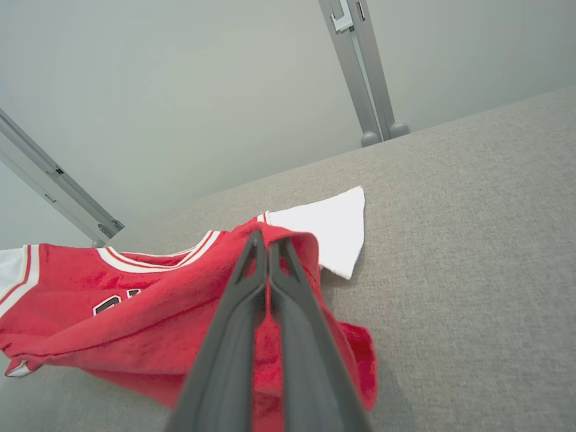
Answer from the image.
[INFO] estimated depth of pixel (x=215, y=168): 86.2 centimetres
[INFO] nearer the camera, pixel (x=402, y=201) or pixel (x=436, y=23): pixel (x=402, y=201)
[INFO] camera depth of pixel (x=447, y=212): 29.1 centimetres
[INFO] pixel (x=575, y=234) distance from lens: 23.1 centimetres
